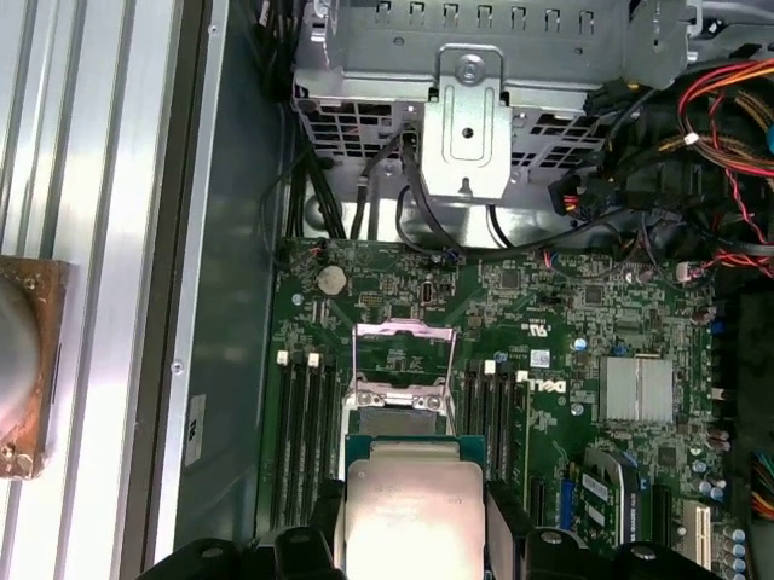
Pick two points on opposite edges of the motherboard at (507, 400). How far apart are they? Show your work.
Real size ≈ 30.1 cm
Edges: (268, 378), (711, 419)
Apparent size = √((711 − 268)² + (419 − 378)²) = 445 px
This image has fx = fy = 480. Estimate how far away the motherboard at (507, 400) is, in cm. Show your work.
Depth = focal length × real size / apparent size = 480 × 30.1 / 445 = 32.5 cm
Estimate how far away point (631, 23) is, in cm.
25.4
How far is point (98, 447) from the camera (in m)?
0.347
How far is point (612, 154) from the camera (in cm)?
26.3
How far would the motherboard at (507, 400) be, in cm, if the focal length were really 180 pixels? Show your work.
Depth = focal length × real size / apparent size = 180 × 30.1 / 445 = 12.2 cm
